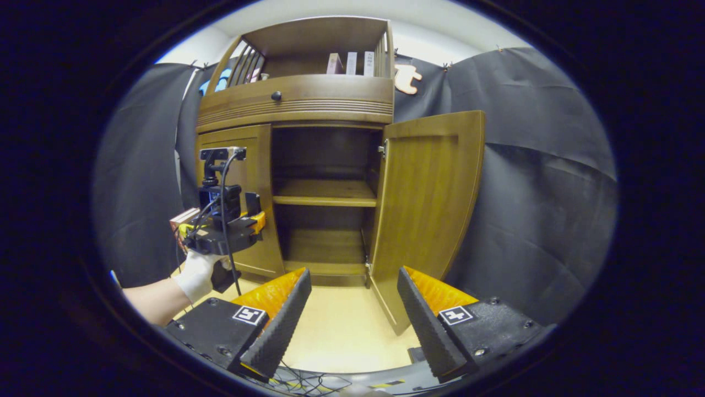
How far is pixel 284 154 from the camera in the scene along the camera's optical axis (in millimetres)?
660

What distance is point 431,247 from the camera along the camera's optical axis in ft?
0.784

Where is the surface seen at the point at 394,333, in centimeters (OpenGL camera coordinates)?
(12.1, -43.9, -36.9)

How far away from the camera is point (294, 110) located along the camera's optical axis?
34.4cm

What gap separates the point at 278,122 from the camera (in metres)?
0.354

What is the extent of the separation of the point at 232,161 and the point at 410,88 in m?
1.033

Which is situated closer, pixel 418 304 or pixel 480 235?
pixel 418 304

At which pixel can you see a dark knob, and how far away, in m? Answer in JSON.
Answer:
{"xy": [276, 96], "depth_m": 0.313}

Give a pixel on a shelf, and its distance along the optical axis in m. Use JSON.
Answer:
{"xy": [325, 193], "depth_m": 0.499}

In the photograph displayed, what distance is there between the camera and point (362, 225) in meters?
0.785

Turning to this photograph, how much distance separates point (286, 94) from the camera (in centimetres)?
32.6

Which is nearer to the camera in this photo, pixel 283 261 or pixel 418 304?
pixel 418 304

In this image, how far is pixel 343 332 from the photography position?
0.375 meters

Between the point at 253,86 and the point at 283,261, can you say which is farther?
the point at 283,261

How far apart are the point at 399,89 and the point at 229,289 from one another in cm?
139.2

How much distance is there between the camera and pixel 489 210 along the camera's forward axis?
0.643m

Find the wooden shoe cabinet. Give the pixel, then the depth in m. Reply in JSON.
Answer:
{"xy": [297, 102], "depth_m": 0.337}

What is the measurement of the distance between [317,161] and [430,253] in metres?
0.590

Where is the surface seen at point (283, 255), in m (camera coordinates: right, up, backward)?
(-0.256, -0.221, -0.584)

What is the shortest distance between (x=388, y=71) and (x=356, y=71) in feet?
0.778
